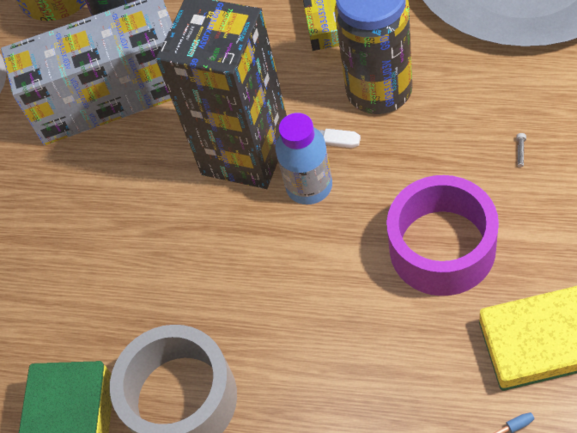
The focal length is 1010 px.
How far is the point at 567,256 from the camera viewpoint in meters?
0.900

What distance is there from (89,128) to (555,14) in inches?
19.32

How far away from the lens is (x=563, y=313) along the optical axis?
845mm

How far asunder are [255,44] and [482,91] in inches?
10.43

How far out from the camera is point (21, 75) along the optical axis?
0.972m

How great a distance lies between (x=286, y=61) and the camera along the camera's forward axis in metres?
1.051

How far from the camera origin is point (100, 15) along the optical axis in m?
0.997

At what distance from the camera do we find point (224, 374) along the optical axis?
83.7cm

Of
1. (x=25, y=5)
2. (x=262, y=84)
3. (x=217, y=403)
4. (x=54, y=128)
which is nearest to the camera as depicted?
(x=217, y=403)

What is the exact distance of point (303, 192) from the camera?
94.3 centimetres

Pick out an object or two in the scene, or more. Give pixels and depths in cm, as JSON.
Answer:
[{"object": "plug", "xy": [341, 138], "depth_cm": 98.3}, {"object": "box", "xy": [225, 89], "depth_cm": 84.4}]

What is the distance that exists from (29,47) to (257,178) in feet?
0.840

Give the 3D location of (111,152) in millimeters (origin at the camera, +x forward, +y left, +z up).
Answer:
(1023, 178, 64)

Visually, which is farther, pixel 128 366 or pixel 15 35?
pixel 15 35

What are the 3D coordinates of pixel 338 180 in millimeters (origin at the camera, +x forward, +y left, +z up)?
(971, -48, 34)

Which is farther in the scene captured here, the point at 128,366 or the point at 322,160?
the point at 322,160

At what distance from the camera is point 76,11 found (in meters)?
1.115

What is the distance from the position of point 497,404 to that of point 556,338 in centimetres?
7.4
